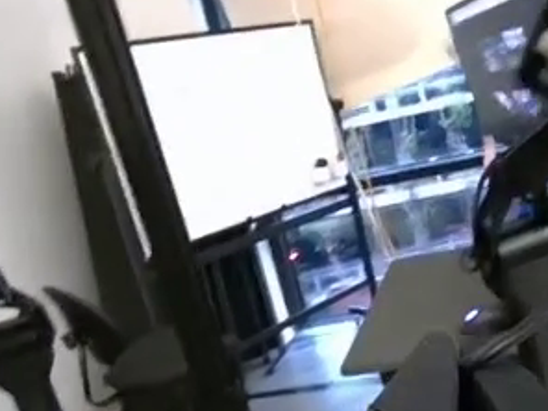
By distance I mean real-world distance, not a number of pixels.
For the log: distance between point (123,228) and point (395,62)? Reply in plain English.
It comes to 5.6ft.
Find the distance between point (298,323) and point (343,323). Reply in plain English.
Looks like 1.1ft.
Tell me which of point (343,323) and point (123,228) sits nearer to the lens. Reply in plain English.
Point (123,228) is closest.
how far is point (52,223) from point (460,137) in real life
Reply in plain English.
They're about 7.0ft apart.
